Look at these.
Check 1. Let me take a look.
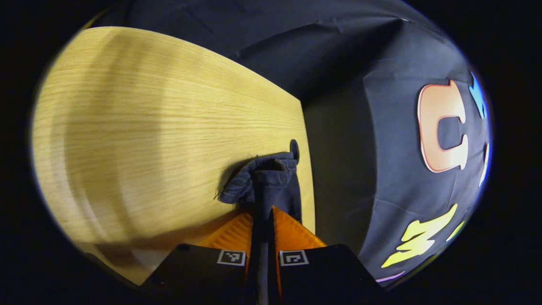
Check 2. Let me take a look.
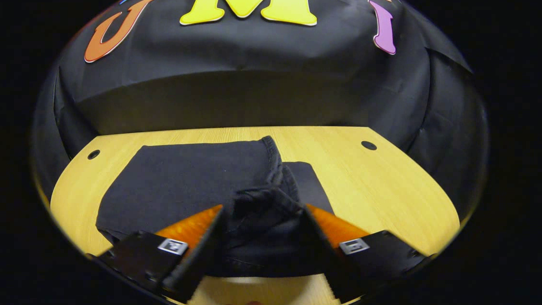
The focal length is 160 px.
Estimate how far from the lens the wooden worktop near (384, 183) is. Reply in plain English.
Somewhere near 26.7 cm.
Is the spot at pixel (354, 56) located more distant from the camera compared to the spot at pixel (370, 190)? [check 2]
yes
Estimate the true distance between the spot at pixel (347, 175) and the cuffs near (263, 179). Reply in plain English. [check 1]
approx 33.4 cm
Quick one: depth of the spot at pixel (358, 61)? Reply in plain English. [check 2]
About 34.2 cm.
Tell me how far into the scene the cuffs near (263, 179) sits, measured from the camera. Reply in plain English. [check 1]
The cuffs near (263, 179) sits about 13.8 cm away.
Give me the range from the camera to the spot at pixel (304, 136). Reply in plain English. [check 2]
I'd estimate 41.0 cm.
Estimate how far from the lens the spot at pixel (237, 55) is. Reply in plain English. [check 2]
That's 27.8 cm.
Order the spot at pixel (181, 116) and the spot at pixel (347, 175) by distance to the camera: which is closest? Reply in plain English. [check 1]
The spot at pixel (181, 116) is closer to the camera.
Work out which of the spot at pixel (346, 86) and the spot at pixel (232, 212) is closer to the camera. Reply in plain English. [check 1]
That would be the spot at pixel (232, 212).
